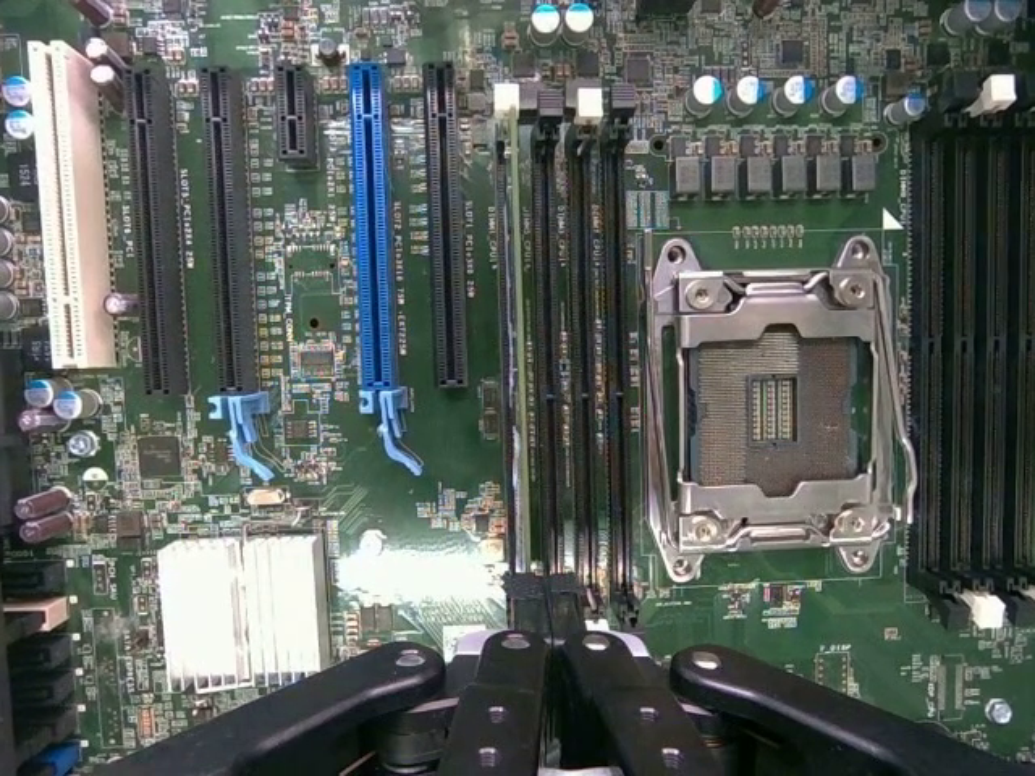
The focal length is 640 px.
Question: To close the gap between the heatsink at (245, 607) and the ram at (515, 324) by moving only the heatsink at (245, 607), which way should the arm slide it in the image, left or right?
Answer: right

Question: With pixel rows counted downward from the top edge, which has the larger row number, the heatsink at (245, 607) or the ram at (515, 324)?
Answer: the heatsink

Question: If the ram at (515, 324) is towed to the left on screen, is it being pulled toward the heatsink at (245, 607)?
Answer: yes

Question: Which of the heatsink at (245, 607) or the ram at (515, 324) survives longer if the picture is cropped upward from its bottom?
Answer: the ram

